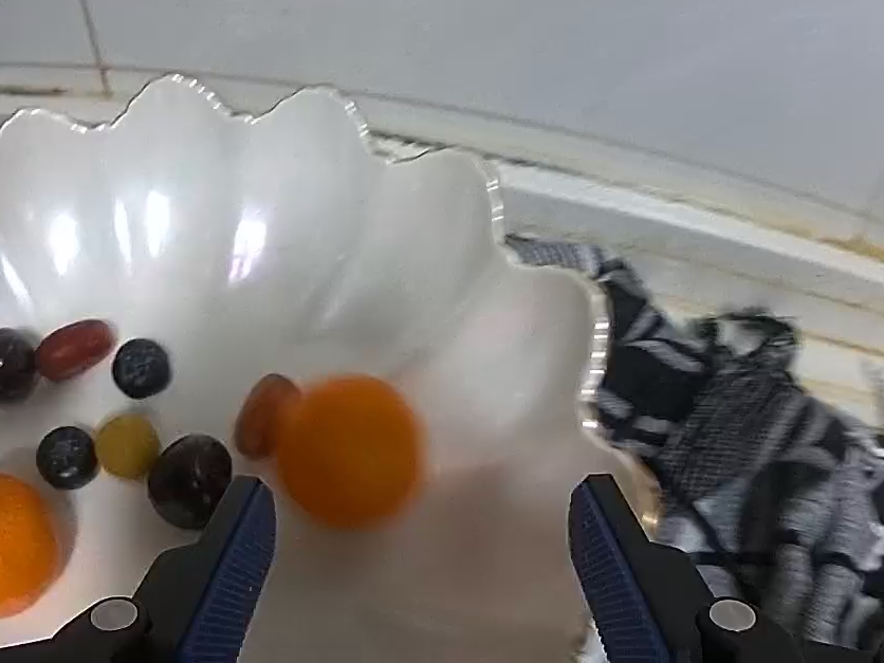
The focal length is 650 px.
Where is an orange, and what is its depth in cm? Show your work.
Location: (351, 454)
Edges: (349, 375), (349, 530)
Size in pixels = 530 − 375 = 155 px
Actual size ≈ 4.6 cm
Distance = focal length × actual size / size in pixels = 650 × 4.6 / 155 = 19.3 cm
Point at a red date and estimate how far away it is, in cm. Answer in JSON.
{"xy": [264, 413], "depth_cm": 20.3}
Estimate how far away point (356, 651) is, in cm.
17.0
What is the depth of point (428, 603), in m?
0.175
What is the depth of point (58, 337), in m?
0.212
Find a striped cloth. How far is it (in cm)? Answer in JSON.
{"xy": [752, 428], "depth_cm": 19.1}
